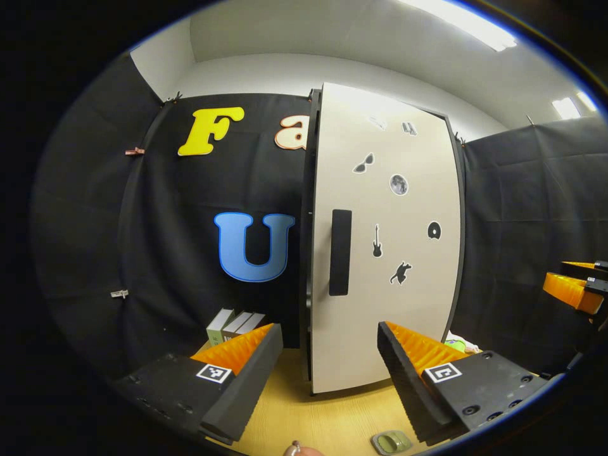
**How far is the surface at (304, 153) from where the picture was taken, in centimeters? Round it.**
87 cm

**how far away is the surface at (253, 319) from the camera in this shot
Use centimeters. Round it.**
54 cm

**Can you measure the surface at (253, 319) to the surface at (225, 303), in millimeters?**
284 mm

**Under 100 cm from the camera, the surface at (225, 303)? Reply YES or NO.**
YES

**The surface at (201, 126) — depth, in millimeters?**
748 mm

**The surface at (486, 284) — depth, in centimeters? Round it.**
79 cm

